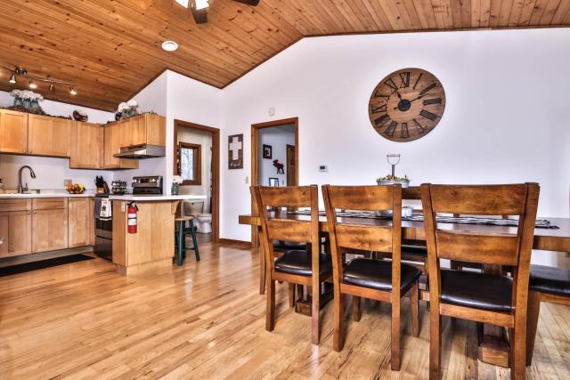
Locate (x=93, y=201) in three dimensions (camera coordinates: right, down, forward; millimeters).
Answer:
(-2938, 178, 4562)

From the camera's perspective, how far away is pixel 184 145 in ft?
21.1

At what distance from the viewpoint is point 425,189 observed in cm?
131

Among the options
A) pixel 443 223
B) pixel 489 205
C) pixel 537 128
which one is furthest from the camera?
pixel 537 128

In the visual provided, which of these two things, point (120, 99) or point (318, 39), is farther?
point (120, 99)

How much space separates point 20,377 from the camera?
4.99 feet

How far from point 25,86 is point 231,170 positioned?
312 centimetres

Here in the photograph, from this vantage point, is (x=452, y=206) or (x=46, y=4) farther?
(x=46, y=4)

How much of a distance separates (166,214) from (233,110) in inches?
92.7

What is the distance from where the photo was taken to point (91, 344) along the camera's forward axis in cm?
183

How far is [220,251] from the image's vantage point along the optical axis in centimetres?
451

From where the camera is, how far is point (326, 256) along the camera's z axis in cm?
207

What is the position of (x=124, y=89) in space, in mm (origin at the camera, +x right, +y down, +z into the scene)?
(-2584, -1618, 4770)

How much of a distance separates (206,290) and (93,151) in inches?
138

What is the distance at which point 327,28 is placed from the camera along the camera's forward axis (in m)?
3.91

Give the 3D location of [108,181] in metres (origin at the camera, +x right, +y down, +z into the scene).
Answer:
(-3.18, -0.14, 5.34)

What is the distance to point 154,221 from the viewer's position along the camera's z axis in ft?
11.4

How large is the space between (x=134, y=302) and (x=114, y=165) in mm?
3024

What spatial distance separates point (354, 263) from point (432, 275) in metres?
0.53

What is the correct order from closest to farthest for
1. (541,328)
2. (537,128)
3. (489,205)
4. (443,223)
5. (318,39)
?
(489,205), (443,223), (541,328), (537,128), (318,39)

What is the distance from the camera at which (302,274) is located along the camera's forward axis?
1870mm

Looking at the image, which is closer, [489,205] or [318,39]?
[489,205]

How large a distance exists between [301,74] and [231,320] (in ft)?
11.6
